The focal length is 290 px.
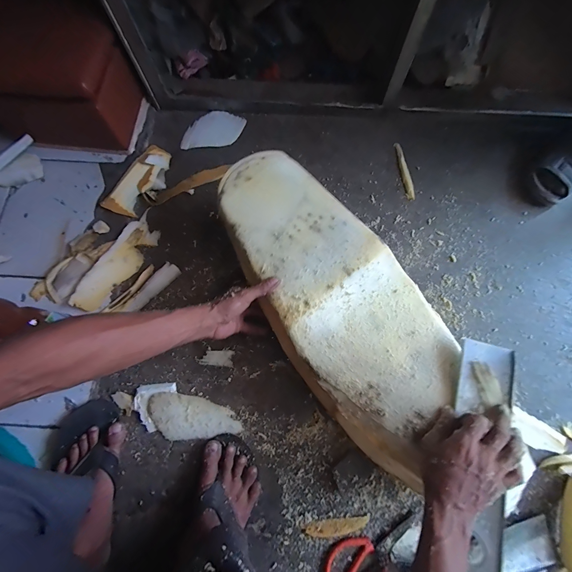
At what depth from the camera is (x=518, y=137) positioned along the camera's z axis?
2.327ft

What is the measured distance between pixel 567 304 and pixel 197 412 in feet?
2.677

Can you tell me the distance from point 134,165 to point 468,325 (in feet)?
2.763

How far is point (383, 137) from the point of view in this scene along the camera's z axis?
0.727m

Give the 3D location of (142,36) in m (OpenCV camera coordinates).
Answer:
(-0.322, -0.558, 0.647)

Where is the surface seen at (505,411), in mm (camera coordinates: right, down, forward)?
(317, 181, 417)

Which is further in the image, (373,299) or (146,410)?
(146,410)

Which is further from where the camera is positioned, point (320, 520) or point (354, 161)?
point (354, 161)

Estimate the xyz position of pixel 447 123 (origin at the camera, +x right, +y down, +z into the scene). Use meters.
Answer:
(0.412, -0.414, 0.738)

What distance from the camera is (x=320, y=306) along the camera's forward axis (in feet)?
1.594

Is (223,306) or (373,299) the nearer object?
(223,306)

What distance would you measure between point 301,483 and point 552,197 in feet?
2.692

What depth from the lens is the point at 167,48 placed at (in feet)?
2.273

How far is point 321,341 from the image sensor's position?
0.491 meters

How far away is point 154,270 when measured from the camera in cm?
64.6

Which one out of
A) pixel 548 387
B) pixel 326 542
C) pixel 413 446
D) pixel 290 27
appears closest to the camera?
pixel 413 446

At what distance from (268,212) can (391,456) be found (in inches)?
17.87

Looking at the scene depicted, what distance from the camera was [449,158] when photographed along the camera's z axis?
0.725 meters

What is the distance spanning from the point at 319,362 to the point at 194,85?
75.9 cm

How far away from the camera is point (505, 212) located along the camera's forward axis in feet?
2.253

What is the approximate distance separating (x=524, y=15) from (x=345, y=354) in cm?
86.2

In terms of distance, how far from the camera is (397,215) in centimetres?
68.5

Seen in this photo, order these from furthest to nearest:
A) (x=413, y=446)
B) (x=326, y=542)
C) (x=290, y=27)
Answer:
(x=290, y=27) → (x=326, y=542) → (x=413, y=446)
